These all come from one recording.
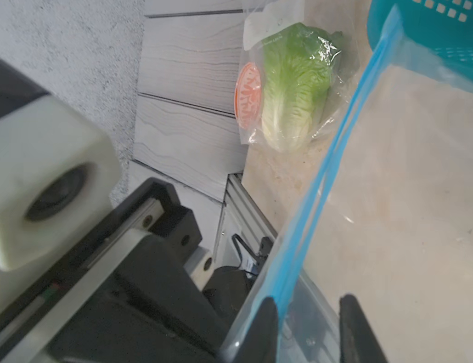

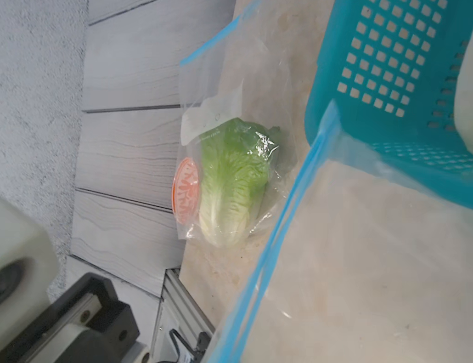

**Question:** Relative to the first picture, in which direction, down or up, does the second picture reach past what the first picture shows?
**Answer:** up

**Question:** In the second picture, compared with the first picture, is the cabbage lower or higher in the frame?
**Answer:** lower

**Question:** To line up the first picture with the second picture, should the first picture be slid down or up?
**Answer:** down

